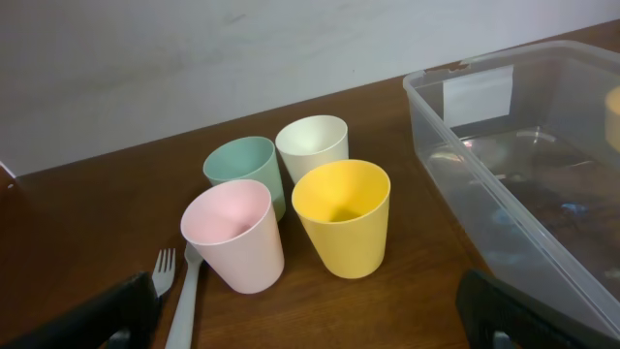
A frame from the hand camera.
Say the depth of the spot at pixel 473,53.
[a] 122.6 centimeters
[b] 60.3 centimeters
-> b
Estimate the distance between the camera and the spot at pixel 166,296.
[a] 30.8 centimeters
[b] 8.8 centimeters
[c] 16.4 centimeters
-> a
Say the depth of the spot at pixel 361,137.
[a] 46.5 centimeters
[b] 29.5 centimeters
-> a
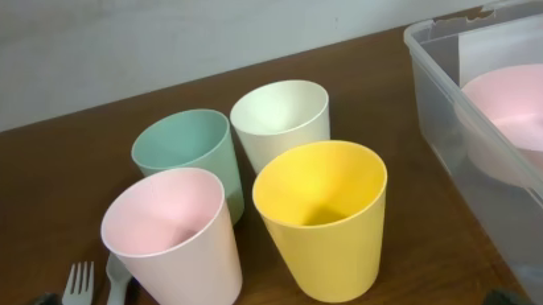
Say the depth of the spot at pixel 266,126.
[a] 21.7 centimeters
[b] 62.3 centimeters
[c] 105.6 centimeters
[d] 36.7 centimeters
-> d
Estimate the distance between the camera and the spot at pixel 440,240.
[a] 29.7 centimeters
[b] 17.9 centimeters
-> a
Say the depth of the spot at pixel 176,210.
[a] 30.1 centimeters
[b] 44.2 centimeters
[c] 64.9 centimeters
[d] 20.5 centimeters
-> a
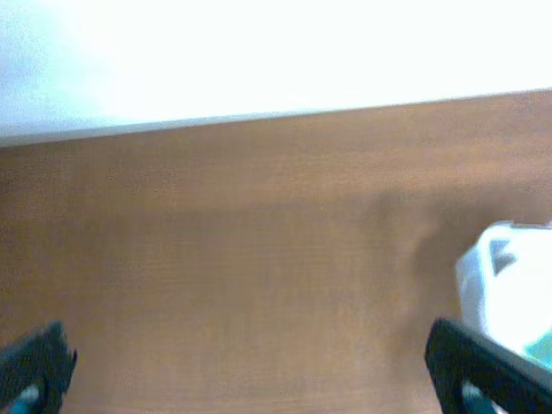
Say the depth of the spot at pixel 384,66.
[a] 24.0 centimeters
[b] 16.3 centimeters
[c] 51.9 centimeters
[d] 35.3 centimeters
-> c
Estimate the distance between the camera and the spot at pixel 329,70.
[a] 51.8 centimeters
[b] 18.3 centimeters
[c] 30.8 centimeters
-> a
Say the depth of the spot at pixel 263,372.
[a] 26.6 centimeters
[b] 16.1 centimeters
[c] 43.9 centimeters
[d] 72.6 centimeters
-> c
